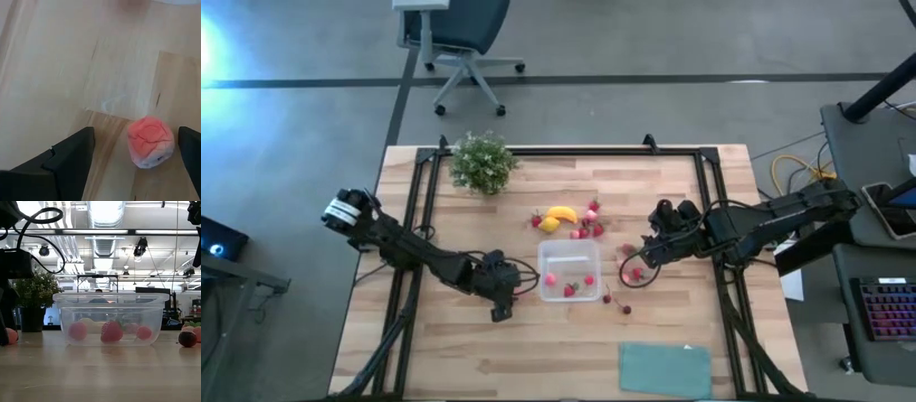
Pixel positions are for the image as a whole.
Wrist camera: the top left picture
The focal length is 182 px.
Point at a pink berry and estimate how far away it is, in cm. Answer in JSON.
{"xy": [151, 142], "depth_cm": 9.0}
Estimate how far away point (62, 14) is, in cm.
11.9
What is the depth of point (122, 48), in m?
0.117
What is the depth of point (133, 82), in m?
0.114
